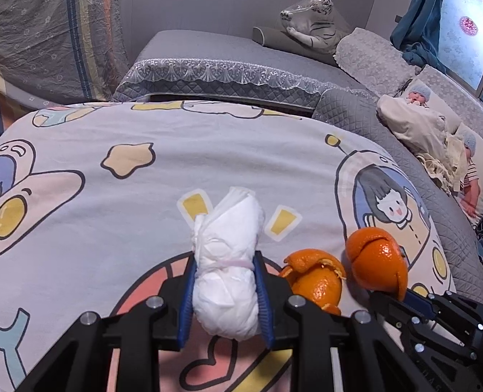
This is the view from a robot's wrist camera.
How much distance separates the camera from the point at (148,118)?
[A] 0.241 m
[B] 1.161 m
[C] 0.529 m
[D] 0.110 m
A
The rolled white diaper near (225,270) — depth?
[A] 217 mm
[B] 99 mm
B
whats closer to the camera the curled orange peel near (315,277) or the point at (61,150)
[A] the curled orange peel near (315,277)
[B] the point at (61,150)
A
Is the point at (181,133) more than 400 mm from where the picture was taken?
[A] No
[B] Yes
A
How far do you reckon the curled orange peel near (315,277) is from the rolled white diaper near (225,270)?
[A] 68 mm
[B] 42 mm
A
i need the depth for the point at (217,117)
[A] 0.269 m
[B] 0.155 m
A
